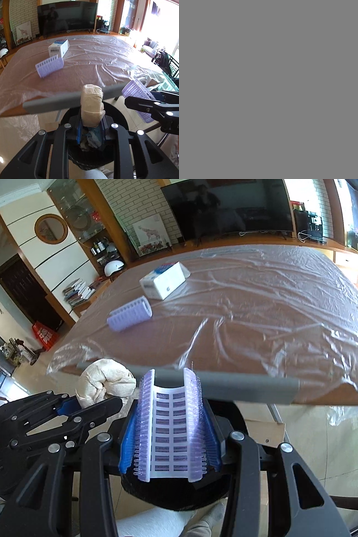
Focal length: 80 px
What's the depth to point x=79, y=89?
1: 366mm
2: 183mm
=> 2
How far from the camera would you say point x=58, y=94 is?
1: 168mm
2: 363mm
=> 1
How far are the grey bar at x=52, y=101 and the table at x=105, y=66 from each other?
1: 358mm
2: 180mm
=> 2
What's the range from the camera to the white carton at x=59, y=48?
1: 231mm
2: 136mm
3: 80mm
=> 1
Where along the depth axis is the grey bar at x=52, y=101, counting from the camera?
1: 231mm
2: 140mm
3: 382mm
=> 2
